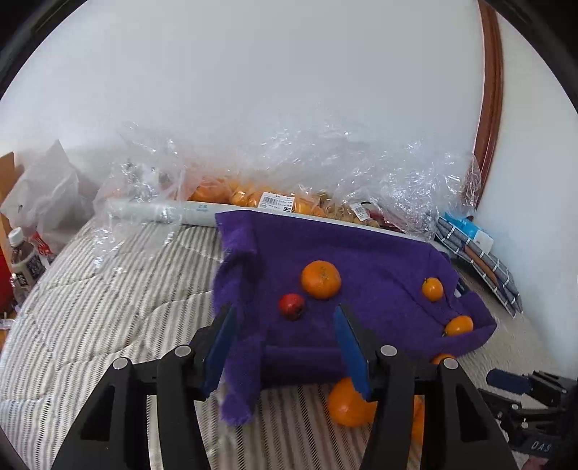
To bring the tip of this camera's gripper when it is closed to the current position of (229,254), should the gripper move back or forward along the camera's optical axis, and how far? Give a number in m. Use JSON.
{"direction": "forward", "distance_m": 0.057}

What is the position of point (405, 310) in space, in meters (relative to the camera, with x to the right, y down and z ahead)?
(0.146, 0.072, 0.235)

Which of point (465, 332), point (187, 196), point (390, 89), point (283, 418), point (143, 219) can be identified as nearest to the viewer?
point (283, 418)

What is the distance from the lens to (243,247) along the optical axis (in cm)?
22.2

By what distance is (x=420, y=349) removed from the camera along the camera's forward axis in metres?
0.151

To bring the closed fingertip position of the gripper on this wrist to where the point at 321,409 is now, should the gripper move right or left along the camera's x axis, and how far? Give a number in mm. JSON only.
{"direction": "right", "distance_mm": 27}

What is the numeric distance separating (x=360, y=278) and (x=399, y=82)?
48.3cm

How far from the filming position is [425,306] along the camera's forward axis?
0.241m

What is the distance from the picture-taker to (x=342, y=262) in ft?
0.964

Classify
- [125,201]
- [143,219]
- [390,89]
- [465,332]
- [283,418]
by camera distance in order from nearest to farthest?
1. [283,418]
2. [465,332]
3. [125,201]
4. [143,219]
5. [390,89]

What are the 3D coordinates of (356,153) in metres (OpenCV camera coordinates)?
(0.149, -0.203, 0.417)

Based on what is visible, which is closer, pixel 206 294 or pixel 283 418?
pixel 283 418

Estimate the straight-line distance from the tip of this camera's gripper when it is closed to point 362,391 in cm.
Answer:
7.2

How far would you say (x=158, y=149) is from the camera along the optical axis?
0.673 ft

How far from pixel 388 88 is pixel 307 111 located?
0.215 metres

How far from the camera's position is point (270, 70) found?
1.083 feet

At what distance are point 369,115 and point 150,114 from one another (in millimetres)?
472

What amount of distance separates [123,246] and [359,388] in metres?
0.297

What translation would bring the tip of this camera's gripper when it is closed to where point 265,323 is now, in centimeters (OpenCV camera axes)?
(-1.7, 2.8, 5.6)

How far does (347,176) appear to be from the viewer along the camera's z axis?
413 mm

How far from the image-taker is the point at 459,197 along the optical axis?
313 mm

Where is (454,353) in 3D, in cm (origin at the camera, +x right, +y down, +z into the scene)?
(18.4, 11.2, 17.1)

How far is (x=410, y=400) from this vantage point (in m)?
0.048

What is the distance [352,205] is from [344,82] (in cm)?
27.8

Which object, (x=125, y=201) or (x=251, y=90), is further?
(x=251, y=90)

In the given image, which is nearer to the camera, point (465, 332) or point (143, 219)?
point (465, 332)

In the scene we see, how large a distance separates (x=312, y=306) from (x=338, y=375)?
8.1cm
